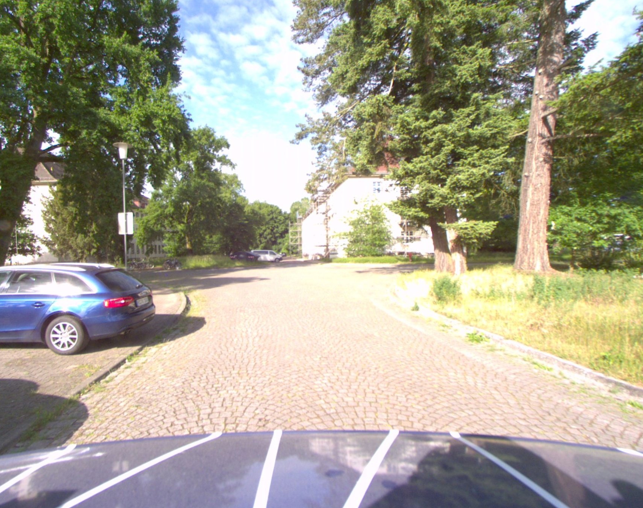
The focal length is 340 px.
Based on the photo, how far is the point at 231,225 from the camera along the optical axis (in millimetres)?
72122

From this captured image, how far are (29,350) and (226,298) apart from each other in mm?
7553

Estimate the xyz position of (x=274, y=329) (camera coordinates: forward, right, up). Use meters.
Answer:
(7.53, -1.09, -1.67)

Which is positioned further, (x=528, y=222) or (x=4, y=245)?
(x=4, y=245)

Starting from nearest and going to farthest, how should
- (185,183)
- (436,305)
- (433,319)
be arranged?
(433,319) < (436,305) < (185,183)

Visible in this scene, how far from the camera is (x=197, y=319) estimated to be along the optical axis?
28.3ft

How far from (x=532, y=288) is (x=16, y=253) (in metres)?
48.9

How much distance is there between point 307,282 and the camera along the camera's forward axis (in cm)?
1752

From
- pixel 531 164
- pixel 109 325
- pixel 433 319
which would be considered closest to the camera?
pixel 109 325

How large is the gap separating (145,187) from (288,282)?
1841 cm

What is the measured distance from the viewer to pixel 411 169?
13.4m

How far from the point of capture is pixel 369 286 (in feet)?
53.9

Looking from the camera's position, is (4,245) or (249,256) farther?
(249,256)

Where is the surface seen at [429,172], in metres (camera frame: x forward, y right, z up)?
(13.34, 3.86, 3.01)

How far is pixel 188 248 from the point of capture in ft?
204

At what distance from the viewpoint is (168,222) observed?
166 ft

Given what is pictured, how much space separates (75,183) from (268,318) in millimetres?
16412

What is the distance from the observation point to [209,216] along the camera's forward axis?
57.3 metres

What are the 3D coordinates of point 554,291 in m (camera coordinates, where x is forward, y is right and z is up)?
(9.08, 5.53, -0.92)

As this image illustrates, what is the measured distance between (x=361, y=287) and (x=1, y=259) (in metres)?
21.0

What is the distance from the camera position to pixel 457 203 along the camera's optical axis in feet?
42.3

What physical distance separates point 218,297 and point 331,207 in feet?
166

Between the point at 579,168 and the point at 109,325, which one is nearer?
the point at 109,325
